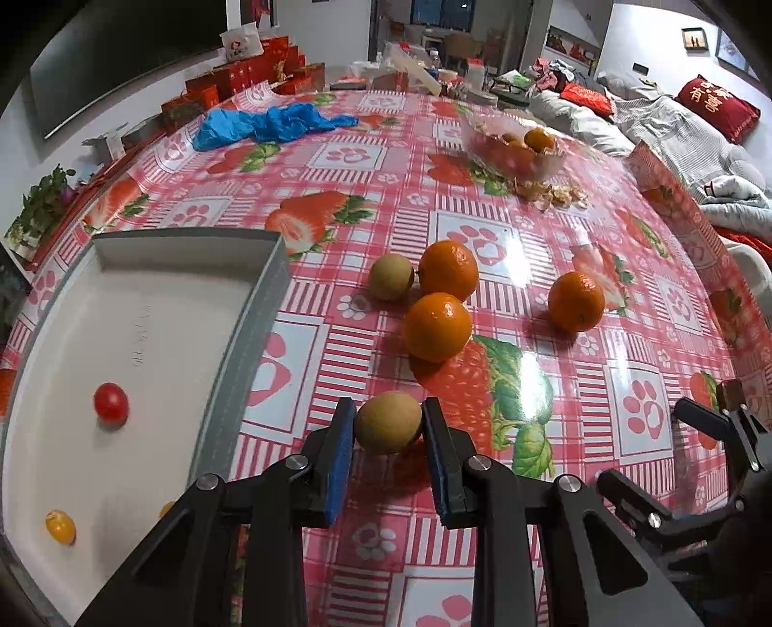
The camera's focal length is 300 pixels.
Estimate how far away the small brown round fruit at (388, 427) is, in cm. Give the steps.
True size ≈ 2.5 cm
Opposite edges: (388, 391), (388, 454)
Size in pixels = 454 - 391 = 63 px
Distance = focal length · true size / size in pixels = 300 · 2.5 / 63 = 11.9 cm
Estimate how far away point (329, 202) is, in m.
0.226
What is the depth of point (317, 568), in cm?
9.8
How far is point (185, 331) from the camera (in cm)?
15.1
